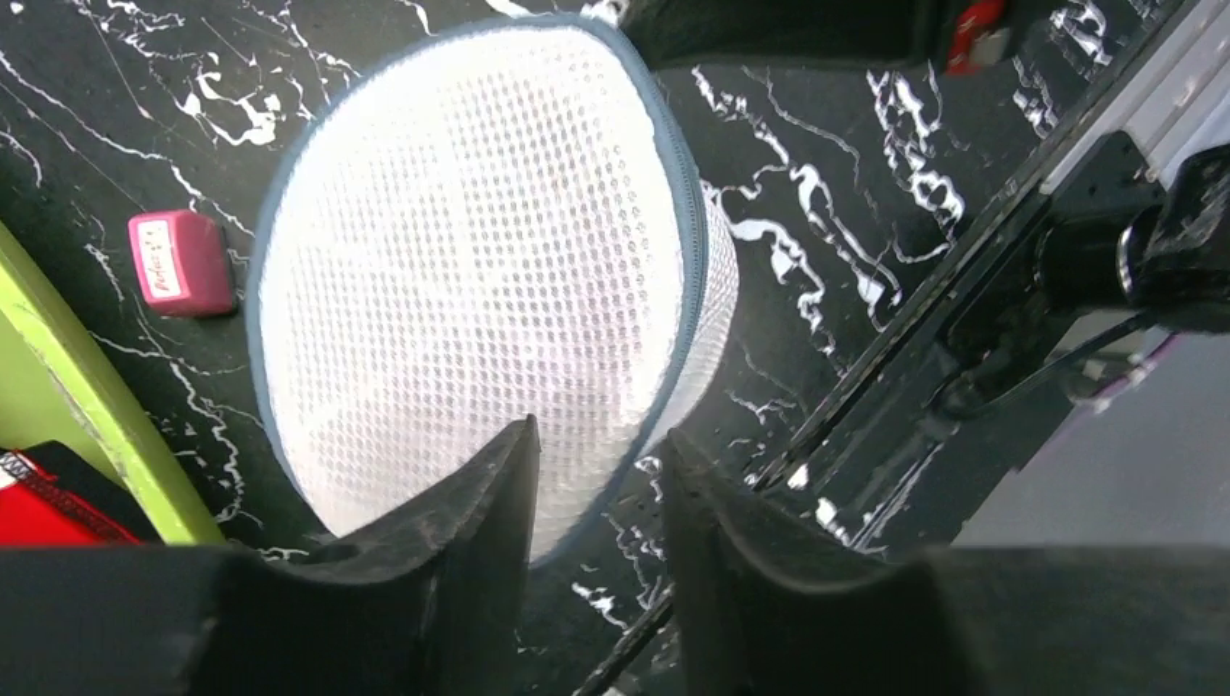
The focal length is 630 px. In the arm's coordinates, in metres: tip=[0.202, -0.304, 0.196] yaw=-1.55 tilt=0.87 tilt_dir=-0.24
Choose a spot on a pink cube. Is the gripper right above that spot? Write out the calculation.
Pink cube: at (173, 235)
Going straight down, the gripper lands at: (588, 428)
Offset right in the image ≈ -0.132 m
Offset up in the image ≈ 0.061 m
Image right, in the arm's axes = (cos(yaw), sin(yaw)) = (cos(-1.55), sin(-1.55)) = (0.021, -1.000)
Image up, in the arm's axes = (-sin(yaw), cos(yaw)) = (1.000, 0.021)
Move = offset right × image right + offset up × image up = -0.132 × (0.021, -1.000) + 0.061 × (1.000, 0.021) = (0.058, 0.133) m
New position = tip + move = (0.202, -0.304) + (0.058, 0.133) = (0.260, -0.171) m
Length of the move = √(0.058² + 0.133²) = 0.145 m
Lined up (within 0.02 m)? 0.145 ≥ 0.02, so no
